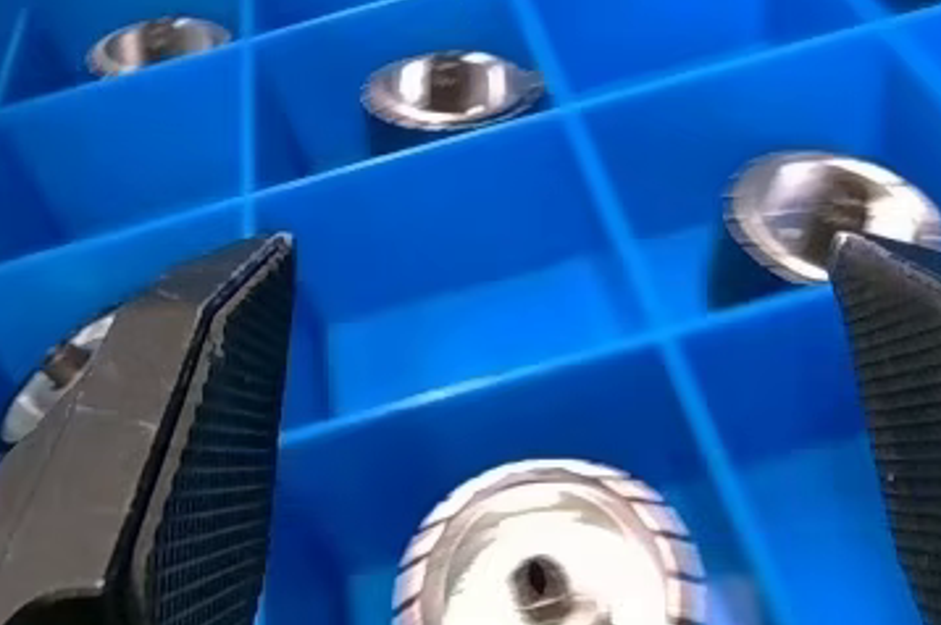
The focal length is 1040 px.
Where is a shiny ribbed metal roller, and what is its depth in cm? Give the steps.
Pixel: (550, 586)
Edge pixels: (395, 606), (703, 606)
Size in pixels = 703 - 395 = 308 px
True size: about 3.8 cm
Depth = focal length * true size / size in pixels = 1040 * 3.8 / 308 = 12.8 cm
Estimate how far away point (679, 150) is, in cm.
17.6
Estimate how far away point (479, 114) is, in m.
0.18
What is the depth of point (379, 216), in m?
0.17
